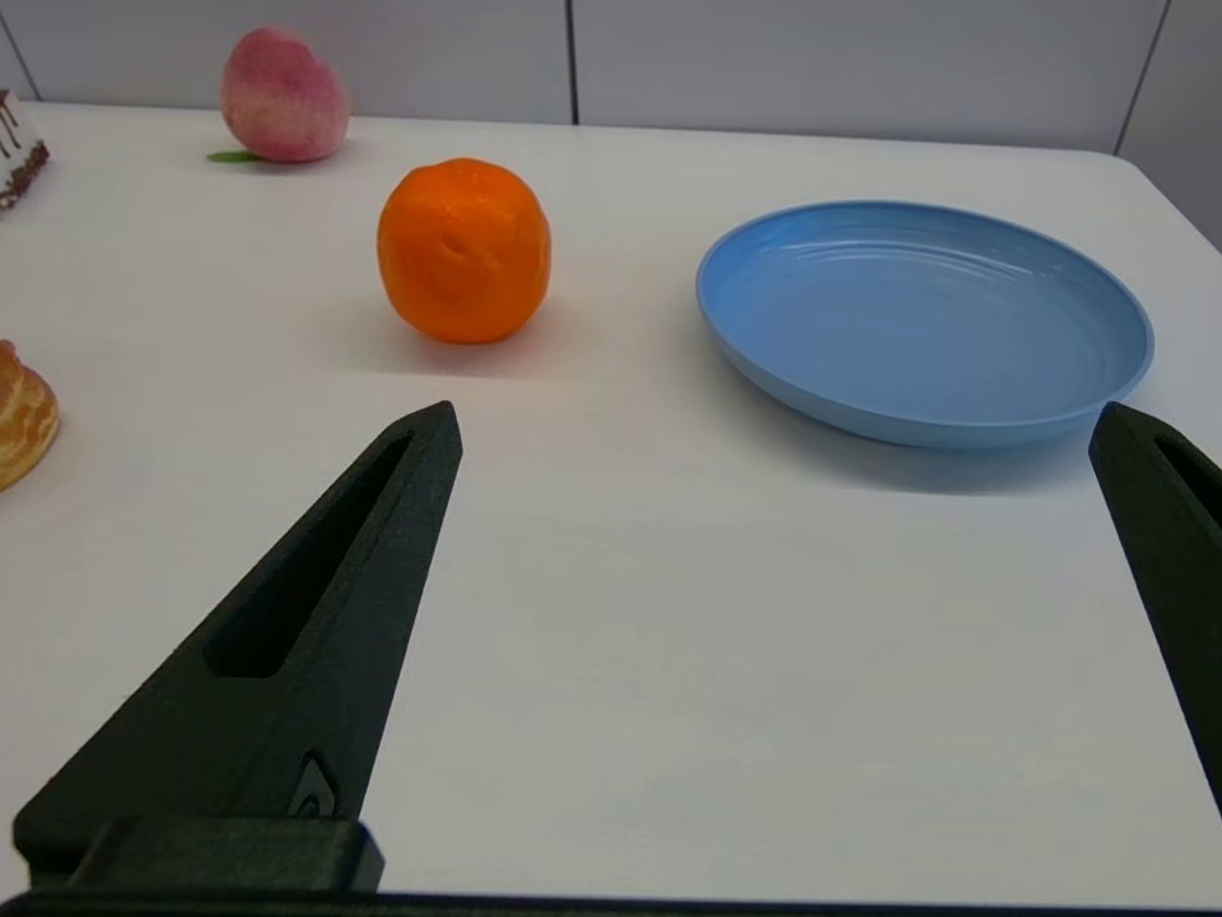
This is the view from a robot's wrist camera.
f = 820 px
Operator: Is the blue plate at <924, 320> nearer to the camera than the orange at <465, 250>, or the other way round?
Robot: orange
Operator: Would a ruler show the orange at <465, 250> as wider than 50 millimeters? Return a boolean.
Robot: true
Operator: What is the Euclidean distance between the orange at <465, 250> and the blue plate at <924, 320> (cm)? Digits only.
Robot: 21.6
